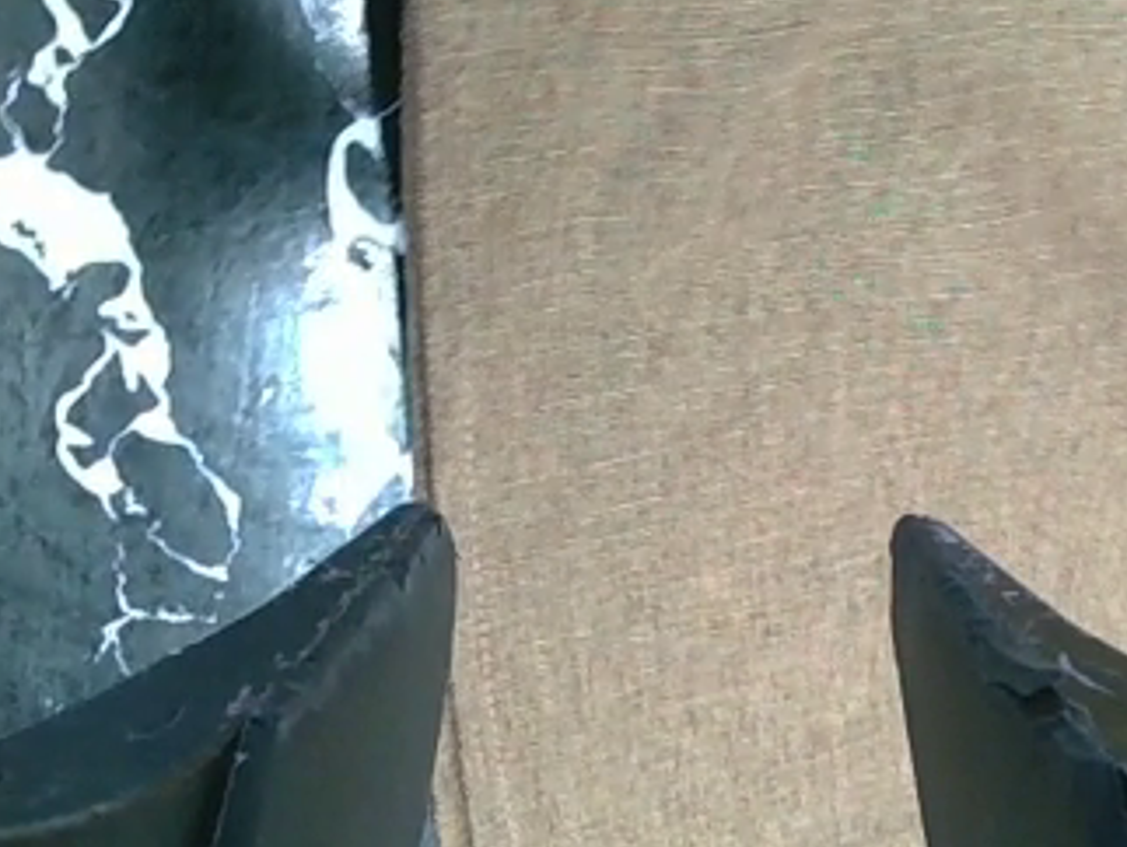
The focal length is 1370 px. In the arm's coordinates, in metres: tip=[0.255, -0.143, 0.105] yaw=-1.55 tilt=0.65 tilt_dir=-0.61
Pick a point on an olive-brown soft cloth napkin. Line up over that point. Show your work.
Olive-brown soft cloth napkin: pixel (992, 138)
Where the gripper would land: (469, 321)
Offset right in the image ≈ 0.099 m
Offset up in the image ≈ 0.025 m
Image right, in the arm's axes = (cos(yaw), sin(yaw)) = (cos(-1.55), sin(-1.55)) = (0.021, -1.000)
Image up, in the arm's axes = (-sin(yaw), cos(yaw)) = (1.000, 0.021)
Move = offset right × image right + offset up × image up = 0.099 × (0.021, -1.000) + 0.025 × (1.000, 0.021) = (0.027, -0.098) m
New position = tip + move = (0.255, -0.143) + (0.027, -0.098) = (0.282, -0.241) m
Distance to move = √(0.027² + (-0.098)²) = 0.102 m
Lined up before the move (within 0.02 m)? 0.102 ≥ 0.02, so no
